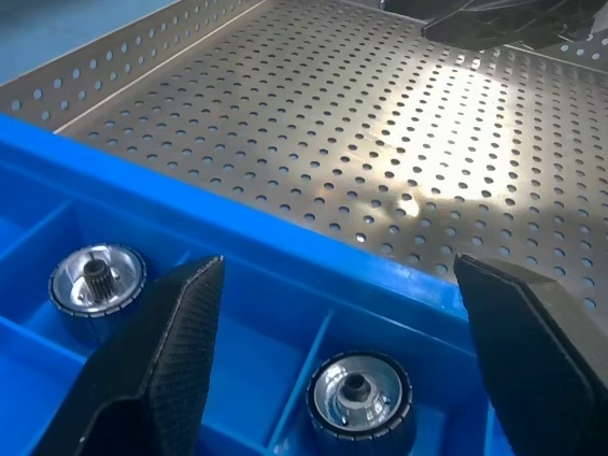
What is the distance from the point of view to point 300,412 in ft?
0.488

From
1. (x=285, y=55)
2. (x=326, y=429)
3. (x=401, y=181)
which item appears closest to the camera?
(x=326, y=429)

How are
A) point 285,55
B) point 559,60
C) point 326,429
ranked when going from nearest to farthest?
1. point 326,429
2. point 285,55
3. point 559,60

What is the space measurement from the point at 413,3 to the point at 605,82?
0.304 m

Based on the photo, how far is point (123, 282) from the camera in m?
0.156

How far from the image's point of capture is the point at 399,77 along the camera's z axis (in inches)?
14.42

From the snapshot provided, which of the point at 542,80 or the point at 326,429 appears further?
the point at 542,80

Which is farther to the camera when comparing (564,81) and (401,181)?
(564,81)

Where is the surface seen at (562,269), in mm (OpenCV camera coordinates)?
(142, 23, 233)

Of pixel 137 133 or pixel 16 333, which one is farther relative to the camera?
pixel 137 133

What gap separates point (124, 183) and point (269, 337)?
0.081 metres

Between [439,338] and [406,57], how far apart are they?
335 millimetres

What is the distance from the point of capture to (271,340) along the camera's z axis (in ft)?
0.546

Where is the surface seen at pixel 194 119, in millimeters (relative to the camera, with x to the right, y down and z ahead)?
(-76, -75, 292)

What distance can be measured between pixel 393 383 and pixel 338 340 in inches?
0.95

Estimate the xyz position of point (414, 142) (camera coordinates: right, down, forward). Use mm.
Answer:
(78, -60, 300)

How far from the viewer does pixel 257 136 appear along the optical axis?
28.5 centimetres

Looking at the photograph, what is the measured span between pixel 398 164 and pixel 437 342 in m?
0.169

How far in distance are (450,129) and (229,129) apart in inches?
6.44

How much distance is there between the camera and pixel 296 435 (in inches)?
5.70

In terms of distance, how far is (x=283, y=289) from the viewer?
148mm

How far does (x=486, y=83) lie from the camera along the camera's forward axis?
381 mm

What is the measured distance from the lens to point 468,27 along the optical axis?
0.690ft
